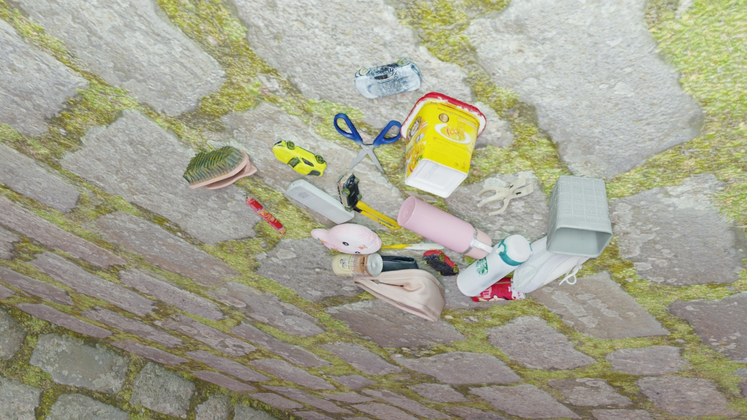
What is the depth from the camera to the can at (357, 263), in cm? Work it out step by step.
Edge pixels: (332, 265), (383, 264)
Actual size across the line of sight ≈ 12.2 cm
Apparent size = sqrt((383 - 332)^2 + (265 - 264)^2) = 51 px
Focal length ≈ 540 px
Depth = focal length * actual size / apparent size = 540 * 12.2 / 51 = 129.2 cm
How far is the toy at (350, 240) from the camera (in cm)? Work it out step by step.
Edge pixels: (313, 237), (381, 239)
Actual size across the line of sight ≈ 15.3 cm
Apparent size = sqrt((381 - 313)^2 + (239 - 237)^2) = 68 px
Depth = focal length * actual size / apparent size = 540 * 15.3 / 68 = 121.5 cm
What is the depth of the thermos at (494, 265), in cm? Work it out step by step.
Edge pixels: (459, 290), (527, 240)
Actual size across the line of sight ≈ 18.4 cm
Apparent size = sqrt((527 - 459)^2 + (290 - 240)^2) = 84 px
Depth = focal length * actual size / apparent size = 540 * 18.4 / 84 = 118.3 cm
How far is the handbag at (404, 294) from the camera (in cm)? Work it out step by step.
Edge pixels: (352, 277), (439, 315)
Actual size across the line of sight ≈ 23.9 cm
Apparent size = sqrt((439 - 352)^2 + (315 - 277)^2) = 95 px
Depth = focal length * actual size / apparent size = 540 * 23.9 / 95 = 135.9 cm
